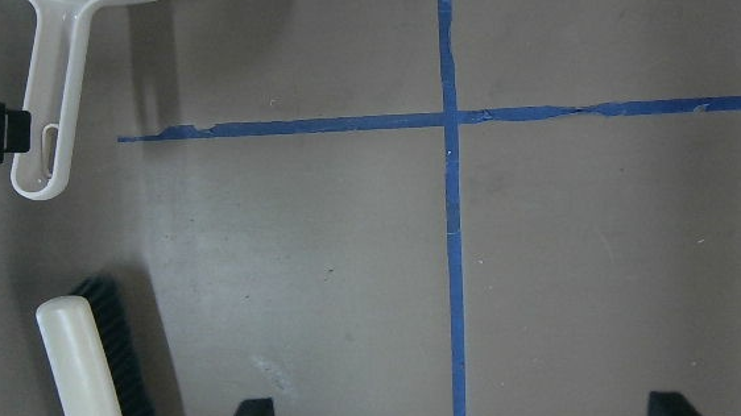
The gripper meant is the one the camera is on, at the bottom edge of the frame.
Need the left-right offset of the handle @ <58, 57> wrt the fingertips. Answer in a sentence.
The lateral shift required before the jaws line up with the handle @ <58, 57> is 23.9 cm to the left.
How far away along the pointing direction is the handle @ <58, 57> from the gripper fingertips? Answer in a sentence.
Depth-wise, along the approach, the handle @ <58, 57> lies in front of the fingers by 24.6 cm.
From the hand camera, give the handle @ <58, 57>'s vertical offset from the gripper centerline. Answer in a sentence.
For the arm to point straight at the handle @ <58, 57>, its up/down shift in the gripper's own frame is 11.6 cm up.
